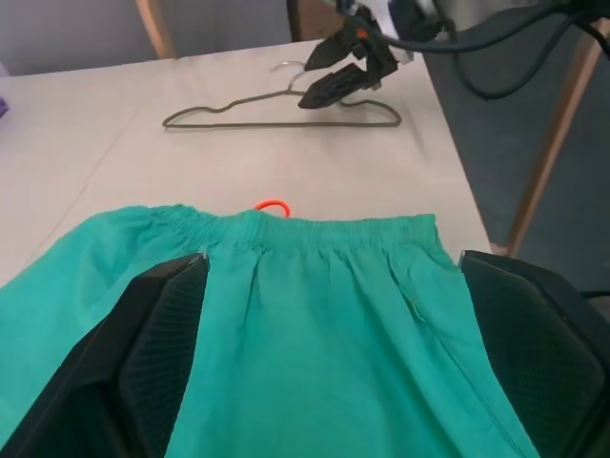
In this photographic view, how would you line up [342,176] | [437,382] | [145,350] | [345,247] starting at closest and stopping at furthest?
[145,350]
[437,382]
[345,247]
[342,176]

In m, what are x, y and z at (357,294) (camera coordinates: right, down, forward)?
(0.034, 0.041, 0.242)

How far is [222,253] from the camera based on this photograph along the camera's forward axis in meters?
0.267

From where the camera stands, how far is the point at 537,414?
0.236ft

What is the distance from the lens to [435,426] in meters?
0.187

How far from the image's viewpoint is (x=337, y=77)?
38.9cm

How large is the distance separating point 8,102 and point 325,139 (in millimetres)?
554

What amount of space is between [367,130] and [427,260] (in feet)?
0.695

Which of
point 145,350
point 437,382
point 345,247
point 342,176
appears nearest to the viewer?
point 145,350

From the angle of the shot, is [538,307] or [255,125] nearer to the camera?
[538,307]

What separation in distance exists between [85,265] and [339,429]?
0.197 meters

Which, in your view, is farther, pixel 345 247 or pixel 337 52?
pixel 337 52

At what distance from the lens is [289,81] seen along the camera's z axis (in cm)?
51.6

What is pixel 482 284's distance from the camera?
0.306 feet

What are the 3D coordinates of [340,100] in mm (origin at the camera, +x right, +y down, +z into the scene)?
(43, -158, 457)

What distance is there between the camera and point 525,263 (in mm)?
82

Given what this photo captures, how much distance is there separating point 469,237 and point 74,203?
376 millimetres

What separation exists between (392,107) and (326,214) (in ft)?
0.617

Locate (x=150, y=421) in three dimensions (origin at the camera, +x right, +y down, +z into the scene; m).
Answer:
(-0.028, 0.034, 0.067)

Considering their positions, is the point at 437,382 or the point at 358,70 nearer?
the point at 437,382

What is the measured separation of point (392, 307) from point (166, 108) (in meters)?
0.433

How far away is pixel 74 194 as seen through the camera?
39.5 cm

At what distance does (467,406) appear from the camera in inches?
7.33
